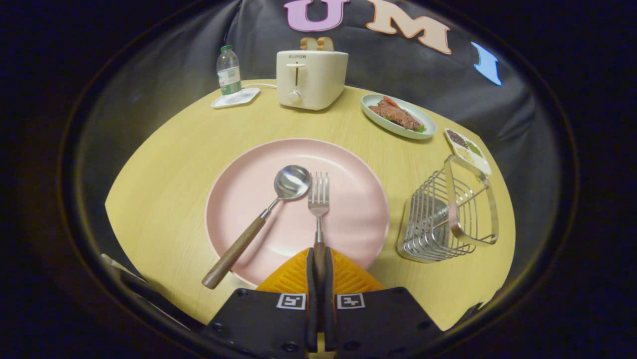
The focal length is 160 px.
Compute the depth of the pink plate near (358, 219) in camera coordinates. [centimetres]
18.3 cm
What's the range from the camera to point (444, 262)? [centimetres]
15.7 cm
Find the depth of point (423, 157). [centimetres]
27.6 cm
